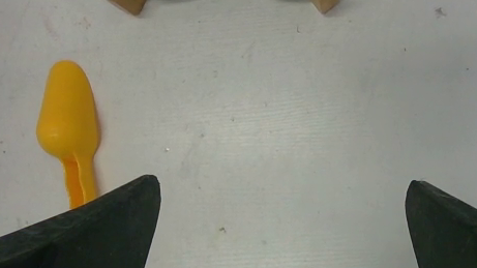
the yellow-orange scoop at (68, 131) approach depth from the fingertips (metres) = 0.194
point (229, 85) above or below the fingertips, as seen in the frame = above
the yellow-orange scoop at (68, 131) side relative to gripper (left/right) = left
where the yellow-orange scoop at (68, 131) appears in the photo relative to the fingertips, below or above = above
